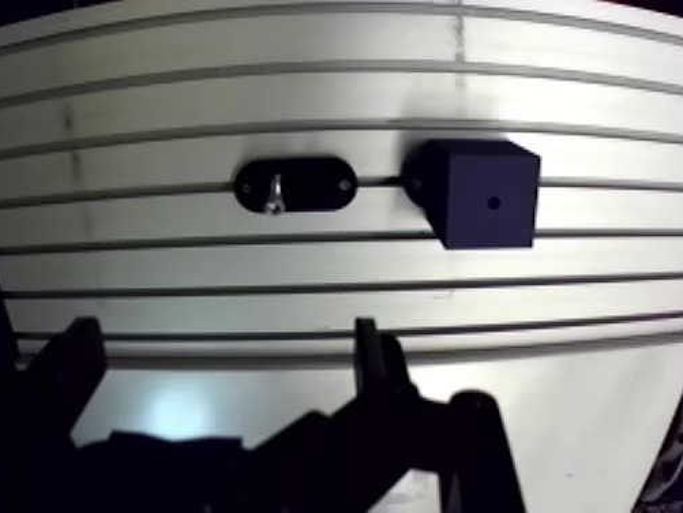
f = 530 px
Question: From the camera's view, which side of the black oval fixture at (297, 184) should I push, right or left, to slide it toward the dark block at (472, 179)?
Answer: left

Question: Suppose the frame gets spun around a half turn. Would the black oval fixture at (297, 184) then be to the right or left of the dark block at (472, 179)?
Answer: right

